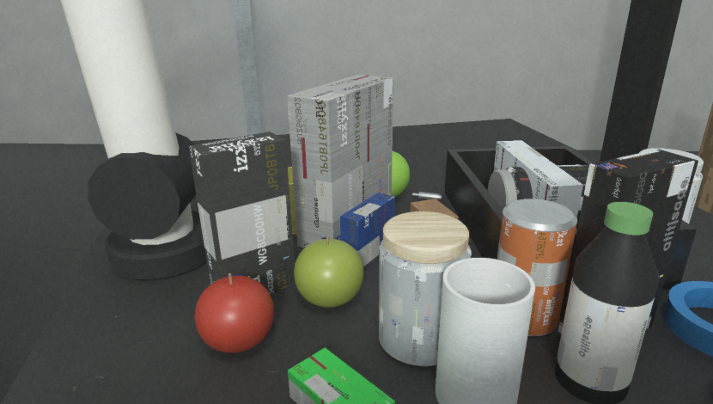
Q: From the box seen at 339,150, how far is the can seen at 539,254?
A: 260 mm
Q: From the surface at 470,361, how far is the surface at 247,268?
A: 261 mm
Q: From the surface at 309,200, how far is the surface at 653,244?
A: 370 mm
